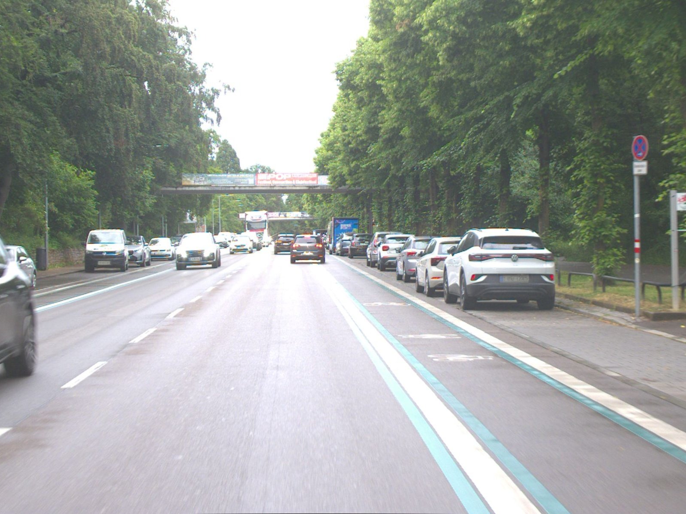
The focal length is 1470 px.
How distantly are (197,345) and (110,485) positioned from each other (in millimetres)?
11140

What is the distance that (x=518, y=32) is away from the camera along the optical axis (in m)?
33.9

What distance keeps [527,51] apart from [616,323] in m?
10.7

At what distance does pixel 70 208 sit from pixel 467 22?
4075cm

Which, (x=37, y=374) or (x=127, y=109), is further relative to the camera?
(x=127, y=109)

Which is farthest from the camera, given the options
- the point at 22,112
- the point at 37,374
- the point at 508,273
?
the point at 22,112

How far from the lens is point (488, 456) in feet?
32.7

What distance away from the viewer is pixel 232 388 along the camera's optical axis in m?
14.3

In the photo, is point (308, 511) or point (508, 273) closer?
point (308, 511)

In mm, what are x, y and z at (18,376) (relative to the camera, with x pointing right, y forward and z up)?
(-3517, 15856, -1287)

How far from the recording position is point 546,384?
1486 cm

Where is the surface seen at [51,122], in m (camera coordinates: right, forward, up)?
(-11.57, 58.00, 5.31)

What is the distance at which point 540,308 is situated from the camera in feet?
98.2

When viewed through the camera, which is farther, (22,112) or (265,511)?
(22,112)

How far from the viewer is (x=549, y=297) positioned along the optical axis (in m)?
29.1

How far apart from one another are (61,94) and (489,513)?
5221 cm

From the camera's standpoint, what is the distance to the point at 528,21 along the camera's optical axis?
32.1 metres

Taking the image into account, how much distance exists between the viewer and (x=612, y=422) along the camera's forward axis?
11775 mm

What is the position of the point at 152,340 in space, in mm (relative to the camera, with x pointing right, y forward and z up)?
(-2677, 20601, -1172)

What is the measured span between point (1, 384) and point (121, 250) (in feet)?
179

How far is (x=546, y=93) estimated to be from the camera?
34354 mm

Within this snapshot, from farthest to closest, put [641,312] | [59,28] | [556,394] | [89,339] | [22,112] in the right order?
[59,28] → [22,112] → [641,312] → [89,339] → [556,394]

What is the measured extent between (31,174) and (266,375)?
51.7 m
